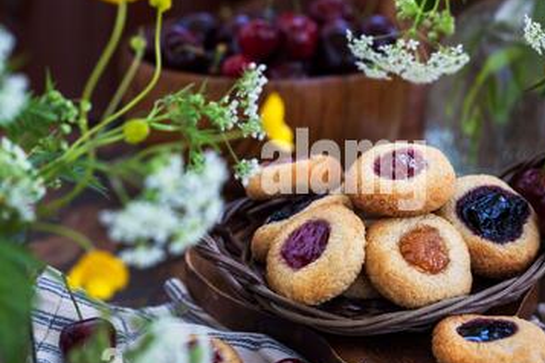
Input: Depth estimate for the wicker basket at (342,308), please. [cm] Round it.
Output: about 76 centimeters
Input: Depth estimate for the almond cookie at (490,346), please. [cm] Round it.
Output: about 71 centimeters
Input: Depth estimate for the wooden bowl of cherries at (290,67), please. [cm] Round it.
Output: about 97 centimeters
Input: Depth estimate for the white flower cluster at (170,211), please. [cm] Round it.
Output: about 58 centimeters
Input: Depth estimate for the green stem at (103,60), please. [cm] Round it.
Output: about 61 centimeters
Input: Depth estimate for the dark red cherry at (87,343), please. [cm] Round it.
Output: about 74 centimeters
